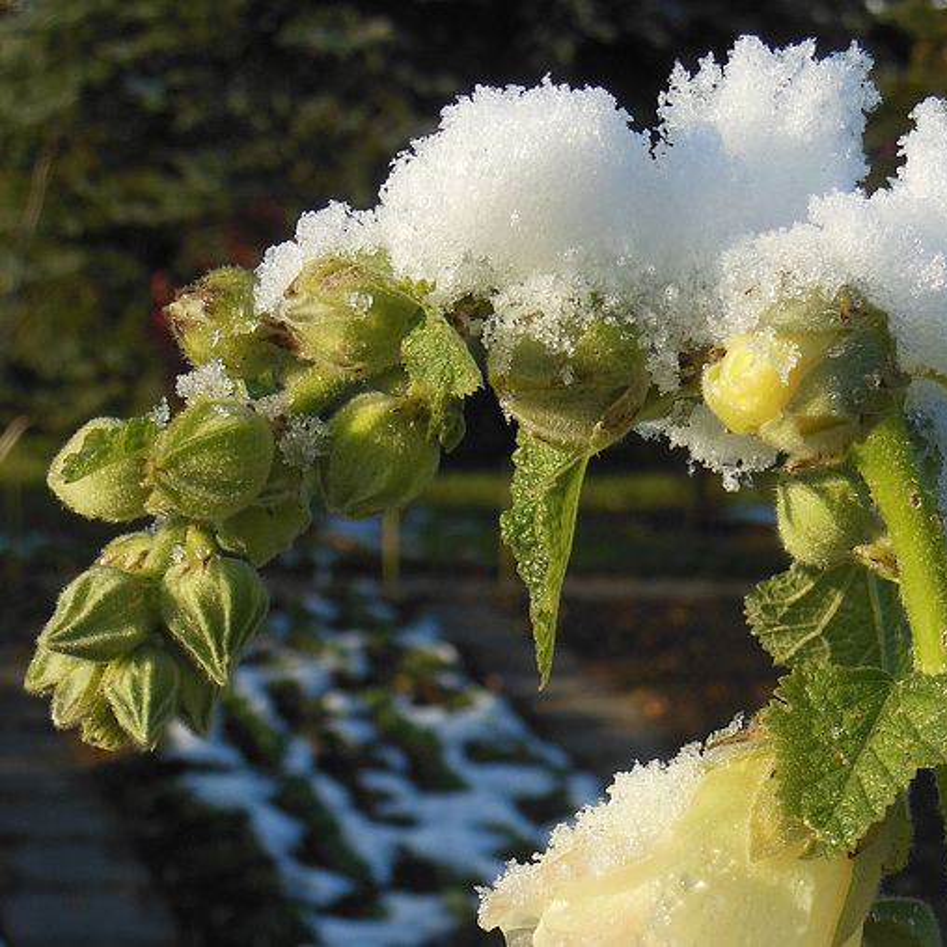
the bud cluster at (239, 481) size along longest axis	0.078 m
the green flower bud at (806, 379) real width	0.020 m
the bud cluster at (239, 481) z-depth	0.280 m
